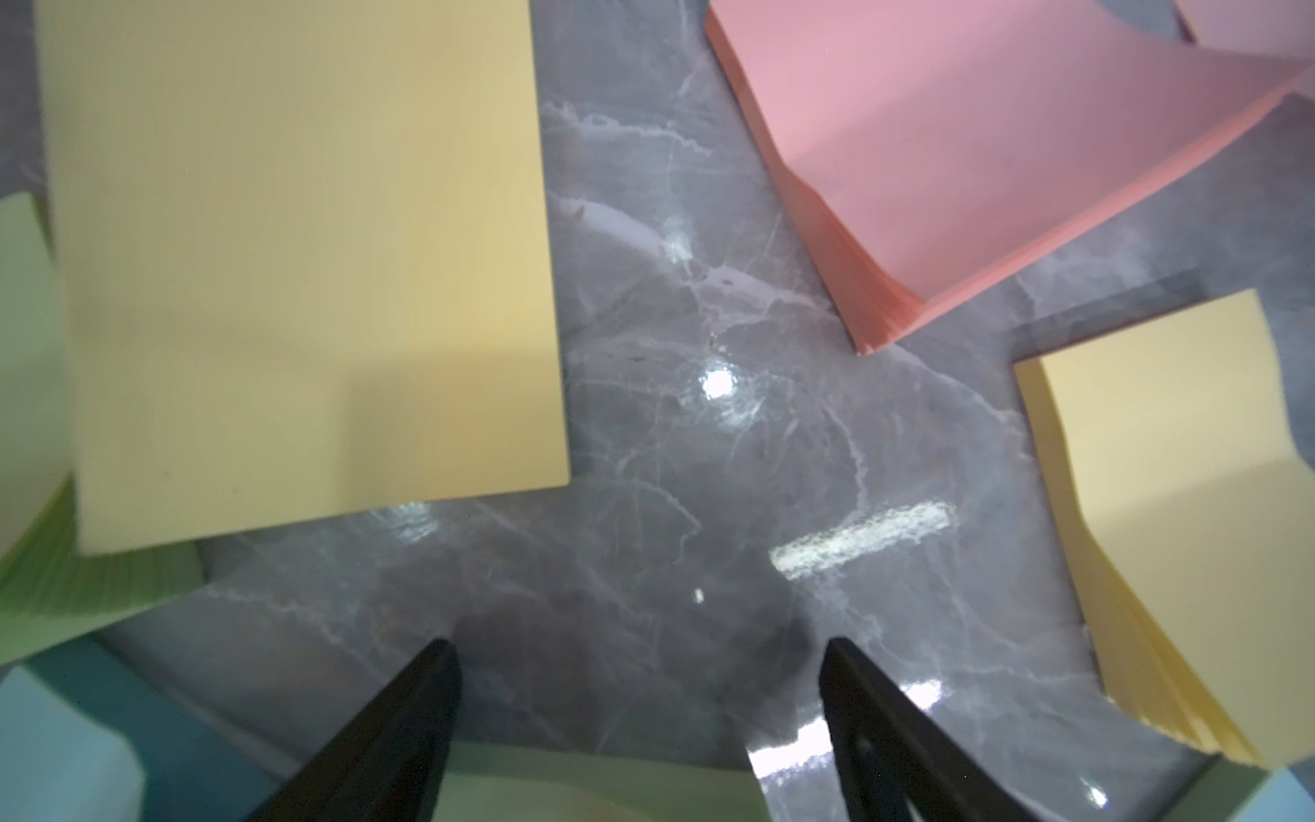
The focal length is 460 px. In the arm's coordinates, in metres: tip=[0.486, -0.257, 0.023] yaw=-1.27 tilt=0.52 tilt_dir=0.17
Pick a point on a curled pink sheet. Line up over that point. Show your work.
Curled pink sheet: at (961, 129)
Where the gripper would land: (642, 654)
Error right in the image ≈ 0.066 m
Error up in the image ≈ 0.103 m
Image right, in the arm's axes = (cos(yaw), sin(yaw)) = (cos(-1.27), sin(-1.27)) = (0.296, -0.955)
Image up, in the arm's axes = (-sin(yaw), cos(yaw)) = (0.955, 0.296)
Move = error right × image right + error up × image up = 0.066 × (0.296, -0.955) + 0.103 × (0.955, 0.296) = (0.118, -0.033) m
New position = tip + move = (0.486, -0.257) + (0.118, -0.033) = (0.604, -0.290) m
Length of the move = √(0.118² + (-0.033)²) = 0.123 m
Lined up before moving (within 0.02 m)? 0.123 ≥ 0.02, so no
